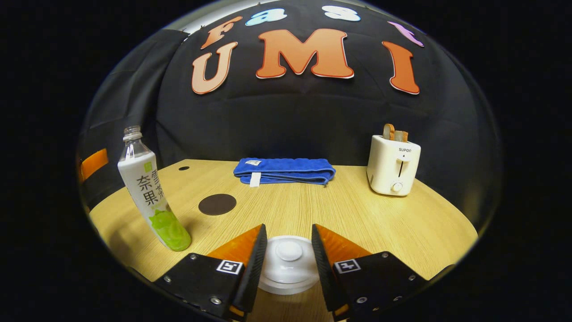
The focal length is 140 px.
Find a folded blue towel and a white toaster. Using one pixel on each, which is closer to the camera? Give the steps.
Folded blue towel: pixel (283, 171), depth ~ 45.9 cm
White toaster: pixel (393, 165), depth ~ 28.8 cm
Compare the depths: 28.8 < 45.9
Answer: white toaster
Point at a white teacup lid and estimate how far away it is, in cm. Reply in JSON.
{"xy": [286, 268], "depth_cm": 9.5}
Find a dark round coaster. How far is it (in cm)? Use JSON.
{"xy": [217, 204], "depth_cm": 30.5}
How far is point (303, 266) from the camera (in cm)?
9.7
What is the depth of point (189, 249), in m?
0.15
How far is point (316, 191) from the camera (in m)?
0.38
